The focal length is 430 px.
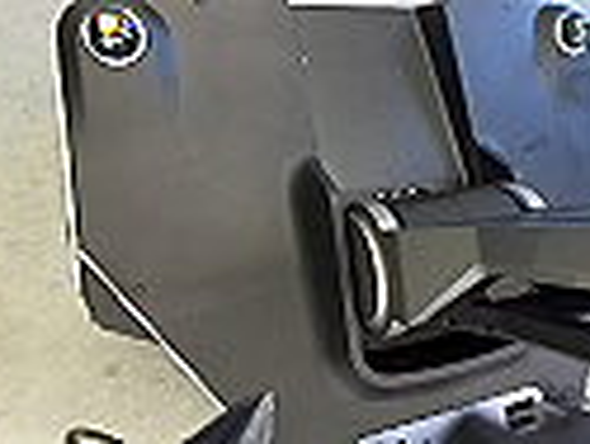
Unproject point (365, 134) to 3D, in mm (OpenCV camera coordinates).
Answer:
(82, -101, 487)

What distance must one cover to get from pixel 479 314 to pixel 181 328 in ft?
0.811

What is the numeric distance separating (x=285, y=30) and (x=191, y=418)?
23.06 inches

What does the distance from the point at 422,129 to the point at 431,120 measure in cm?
2.0

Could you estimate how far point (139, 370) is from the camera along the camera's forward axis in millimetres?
679

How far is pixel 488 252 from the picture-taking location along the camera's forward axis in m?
0.259

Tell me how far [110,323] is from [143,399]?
0.303 metres

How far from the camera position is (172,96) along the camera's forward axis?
413mm

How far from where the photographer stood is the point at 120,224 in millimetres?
389

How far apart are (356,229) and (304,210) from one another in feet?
0.207

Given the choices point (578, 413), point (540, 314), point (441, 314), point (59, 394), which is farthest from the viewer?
point (59, 394)

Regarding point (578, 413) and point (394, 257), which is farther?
point (578, 413)

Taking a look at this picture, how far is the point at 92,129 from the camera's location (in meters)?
0.394

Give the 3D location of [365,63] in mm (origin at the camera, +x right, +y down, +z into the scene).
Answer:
(86, -191, 511)

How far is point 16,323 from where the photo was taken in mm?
653

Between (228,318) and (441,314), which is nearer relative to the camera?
(441,314)

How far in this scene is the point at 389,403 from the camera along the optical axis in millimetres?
408

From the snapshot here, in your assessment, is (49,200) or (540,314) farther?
(49,200)

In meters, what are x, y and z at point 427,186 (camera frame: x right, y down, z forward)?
(0.154, -0.041, 0.488)

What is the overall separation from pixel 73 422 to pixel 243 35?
0.598 m

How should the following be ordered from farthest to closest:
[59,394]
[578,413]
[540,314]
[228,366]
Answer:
[59,394], [578,413], [228,366], [540,314]

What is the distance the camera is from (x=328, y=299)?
1.288 feet

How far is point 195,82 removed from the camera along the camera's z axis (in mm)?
420
